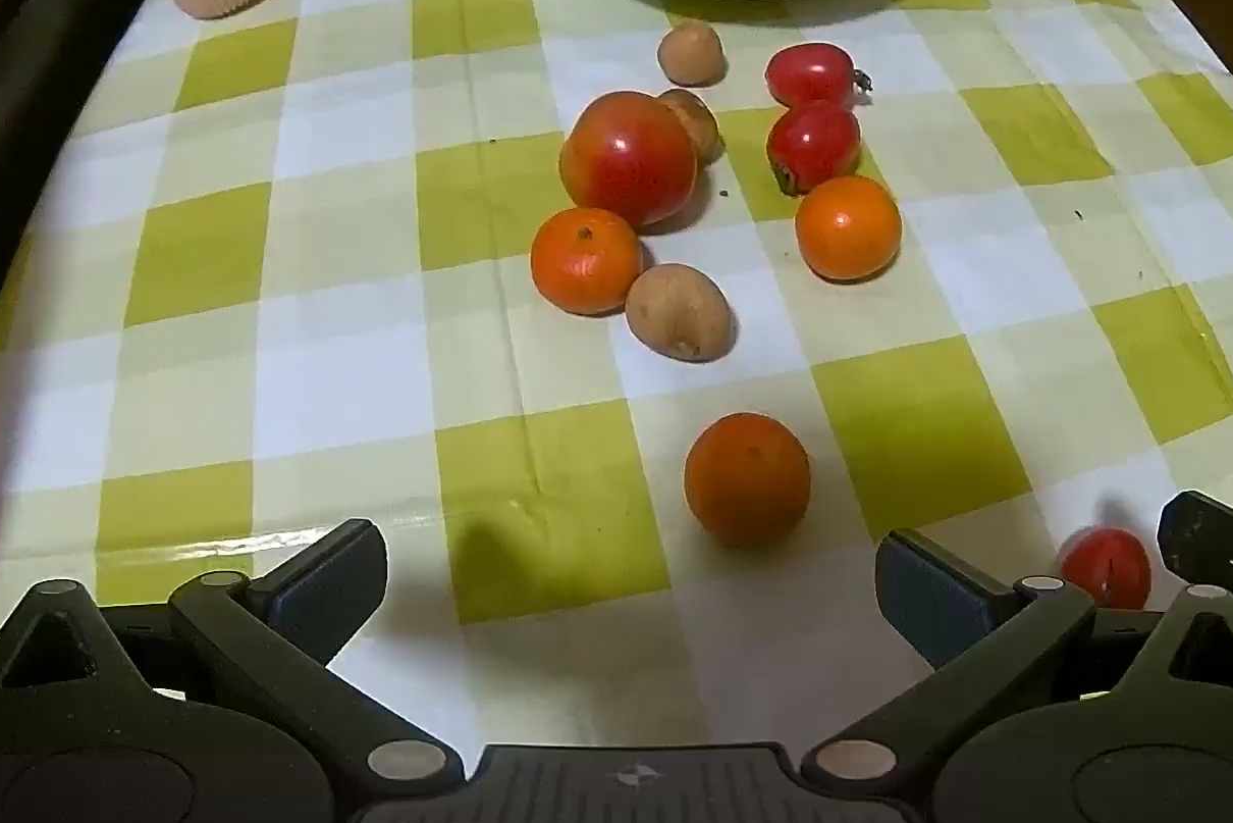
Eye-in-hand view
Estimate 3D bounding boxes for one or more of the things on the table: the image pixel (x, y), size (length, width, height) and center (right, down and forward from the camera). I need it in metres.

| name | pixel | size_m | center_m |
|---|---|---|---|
| orange fruit | [747, 477] | [0.030, 0.028, 0.025] | [0.031, 0.020, 0.191] |
| small brown potato | [675, 310] | [0.029, 0.020, 0.024] | [0.018, -0.025, 0.213] |
| orange fruit | [586, 261] | [0.031, 0.026, 0.023] | [-0.009, -0.041, 0.221] |
| large red tomato | [628, 155] | [0.039, 0.030, 0.037] | [0.004, -0.073, 0.229] |
| orange fruit | [848, 227] | [0.031, 0.025, 0.025] | [0.072, -0.054, 0.228] |

